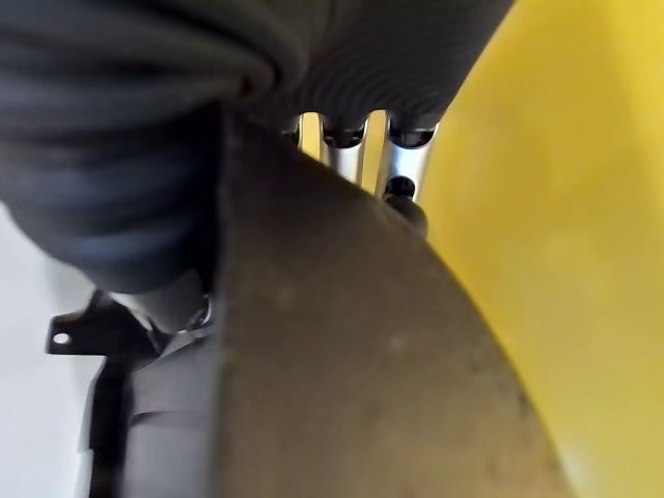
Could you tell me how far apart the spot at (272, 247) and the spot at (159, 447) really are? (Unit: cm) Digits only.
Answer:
8.5
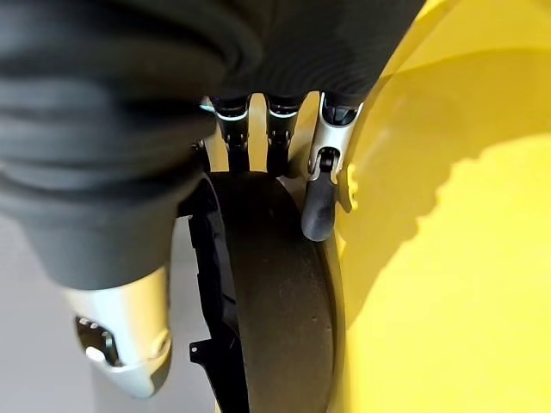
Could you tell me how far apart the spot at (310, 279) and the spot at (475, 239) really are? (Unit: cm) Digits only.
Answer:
7.6
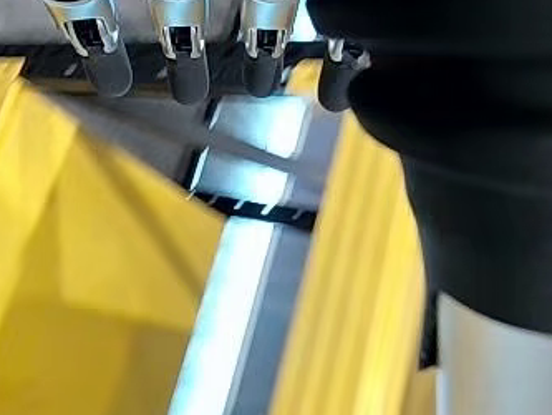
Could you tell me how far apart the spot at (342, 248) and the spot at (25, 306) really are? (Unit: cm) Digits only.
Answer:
30.3
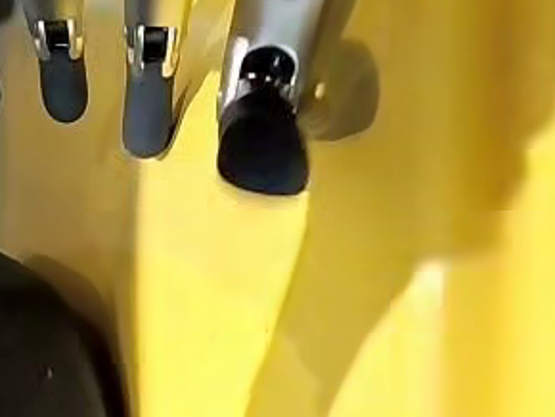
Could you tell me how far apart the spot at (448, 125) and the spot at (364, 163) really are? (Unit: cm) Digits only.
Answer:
1.7
